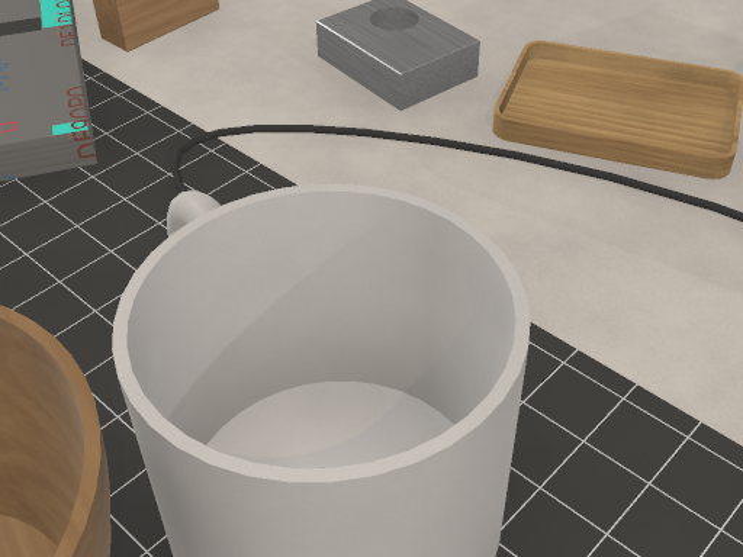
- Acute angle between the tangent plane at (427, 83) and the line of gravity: 0°
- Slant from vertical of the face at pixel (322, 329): 0°
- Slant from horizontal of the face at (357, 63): 90°
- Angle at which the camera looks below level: 43°
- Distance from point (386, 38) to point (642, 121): 4 in
